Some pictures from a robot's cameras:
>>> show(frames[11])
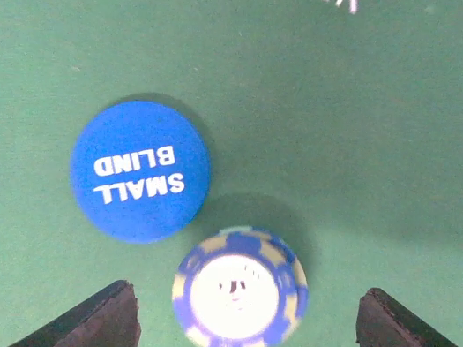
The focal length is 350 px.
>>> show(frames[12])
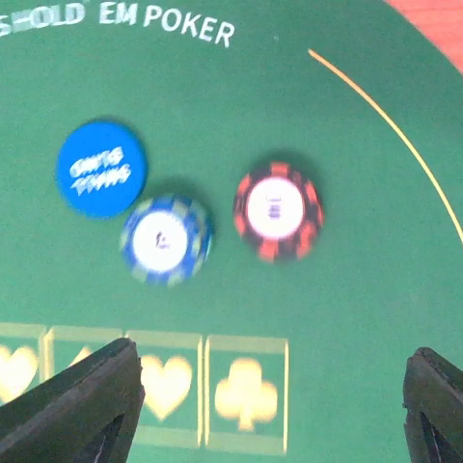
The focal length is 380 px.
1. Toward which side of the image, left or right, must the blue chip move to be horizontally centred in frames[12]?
right
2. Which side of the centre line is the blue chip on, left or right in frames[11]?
left
